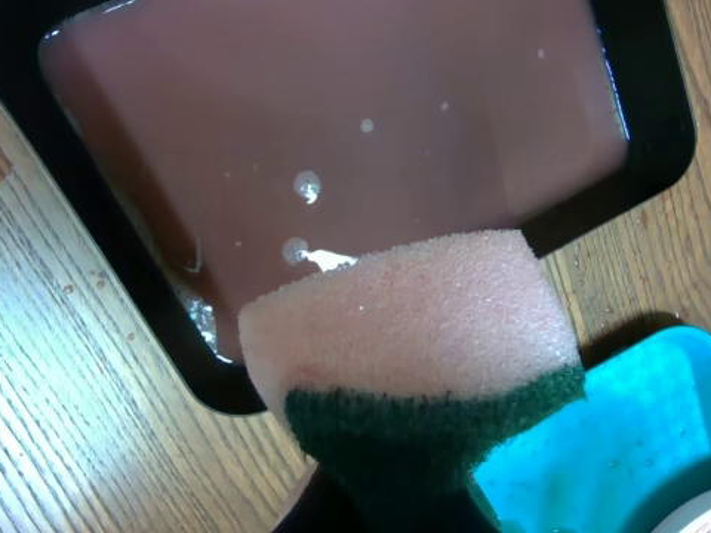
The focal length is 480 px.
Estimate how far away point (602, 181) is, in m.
0.27
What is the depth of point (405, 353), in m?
0.07
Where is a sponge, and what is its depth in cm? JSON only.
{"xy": [411, 348], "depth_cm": 7.1}
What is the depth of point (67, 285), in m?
0.22
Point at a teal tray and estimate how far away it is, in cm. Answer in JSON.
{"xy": [642, 446], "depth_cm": 32.0}
